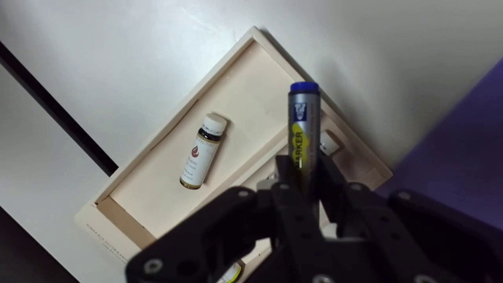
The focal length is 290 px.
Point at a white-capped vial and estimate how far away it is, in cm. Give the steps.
Pixel: (208, 136)
Endpoints: (188, 188), (217, 115)
Span in pixels = sqrt((217 - 188)**2 + (188 - 115)**2) = 79 px
Actual span ~ 8.1 cm
Depth = focal length * actual span / span in pixels = 290 * 8.1 / 79 = 29.7 cm
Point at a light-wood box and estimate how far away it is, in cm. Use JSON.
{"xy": [142, 203], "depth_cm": 33.4}
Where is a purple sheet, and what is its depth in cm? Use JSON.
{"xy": [449, 168], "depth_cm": 27.4}
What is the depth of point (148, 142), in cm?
28.3
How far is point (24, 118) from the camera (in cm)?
33.2
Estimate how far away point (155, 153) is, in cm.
31.4
